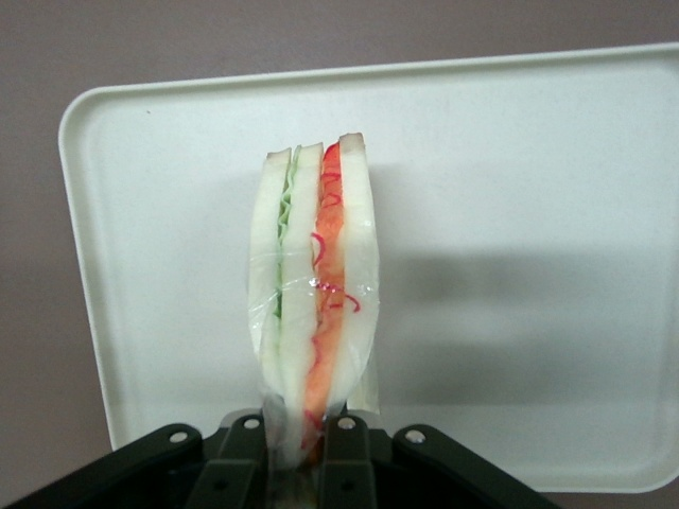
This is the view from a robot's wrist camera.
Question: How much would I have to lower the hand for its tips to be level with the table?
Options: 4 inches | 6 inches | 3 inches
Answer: 4 inches

